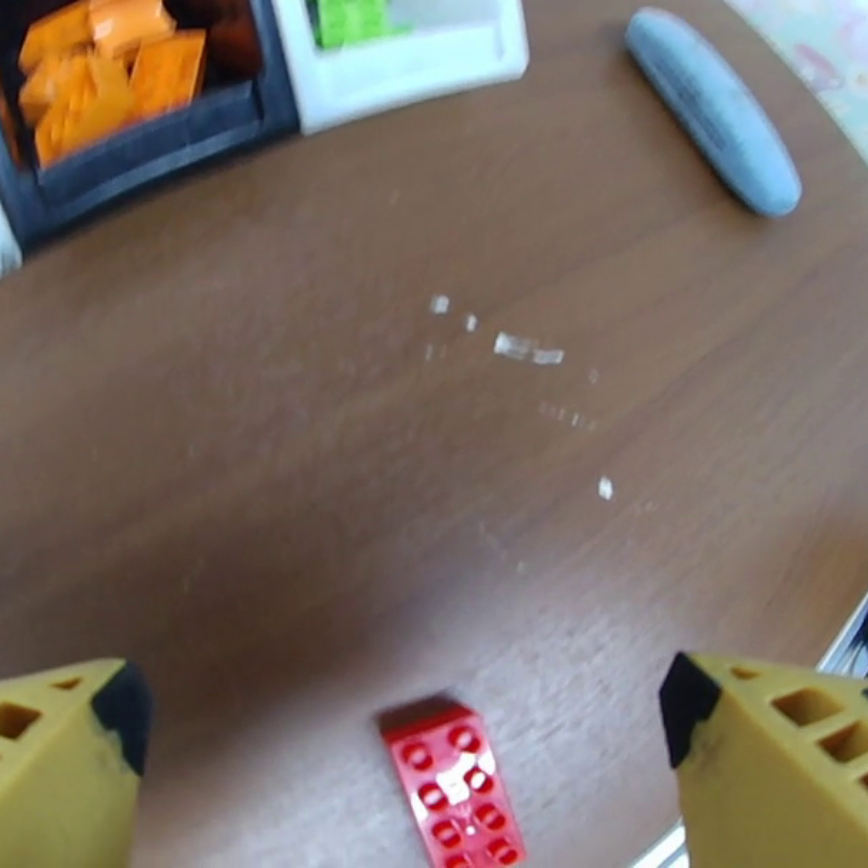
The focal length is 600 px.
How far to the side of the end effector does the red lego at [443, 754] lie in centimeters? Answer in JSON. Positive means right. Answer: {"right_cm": 1.4}
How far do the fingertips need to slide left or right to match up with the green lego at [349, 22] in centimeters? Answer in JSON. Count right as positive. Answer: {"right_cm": -2.1}
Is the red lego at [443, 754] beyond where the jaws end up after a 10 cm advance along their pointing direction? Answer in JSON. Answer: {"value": false}
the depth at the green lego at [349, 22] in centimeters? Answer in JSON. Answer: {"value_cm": 23.0}
